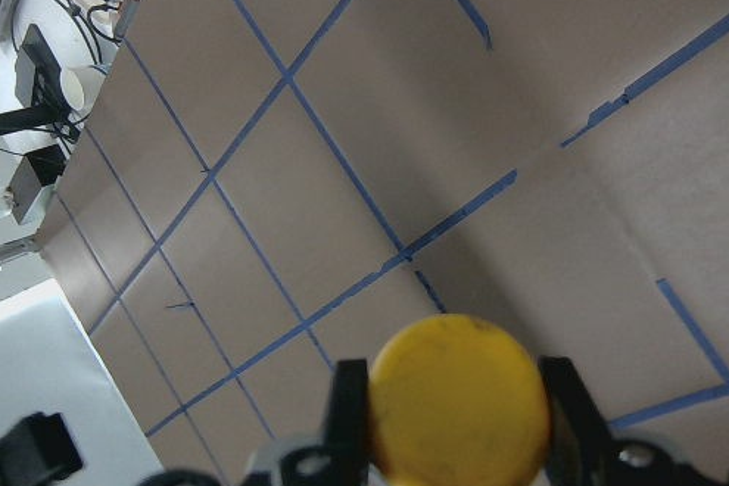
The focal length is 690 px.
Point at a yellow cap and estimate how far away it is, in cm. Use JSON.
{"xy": [460, 408], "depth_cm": 13.1}
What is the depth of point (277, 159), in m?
0.832
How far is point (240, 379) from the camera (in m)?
1.070
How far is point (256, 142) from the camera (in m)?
0.847
